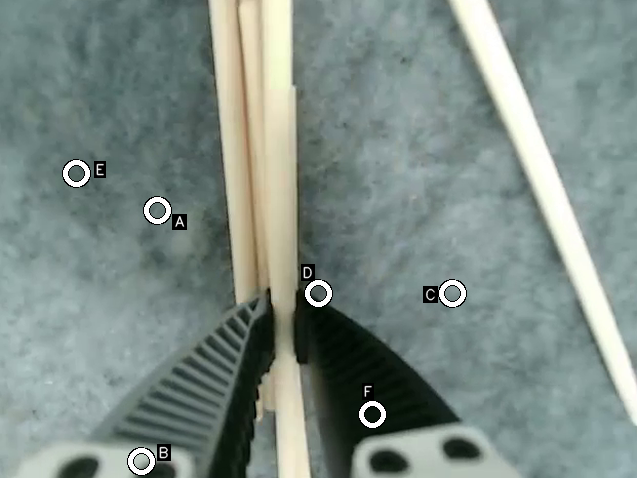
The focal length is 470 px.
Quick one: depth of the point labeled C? Close to 13.6 centimeters.
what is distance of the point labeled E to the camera I'd say 12.4 centimeters.
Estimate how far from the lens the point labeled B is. I'd say 7.1 centimeters.
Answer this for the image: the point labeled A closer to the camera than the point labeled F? nope
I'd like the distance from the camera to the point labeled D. Its depth is about 13.7 centimeters.
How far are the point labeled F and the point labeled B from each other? Straight line: 4.0 centimeters.
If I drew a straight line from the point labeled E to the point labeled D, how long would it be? Somewhere around 7.4 centimeters.
